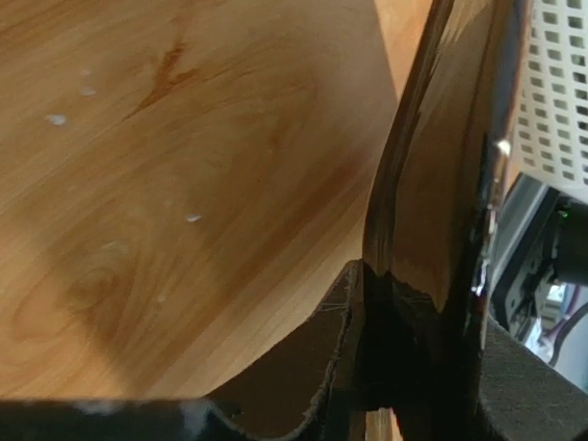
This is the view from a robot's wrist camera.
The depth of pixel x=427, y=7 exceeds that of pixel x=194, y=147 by nine centimetres.
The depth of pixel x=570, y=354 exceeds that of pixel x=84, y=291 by forty-three centimetres.
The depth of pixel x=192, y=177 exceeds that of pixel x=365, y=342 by eleven centimetres.
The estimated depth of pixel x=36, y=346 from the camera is eighteen centimetres.
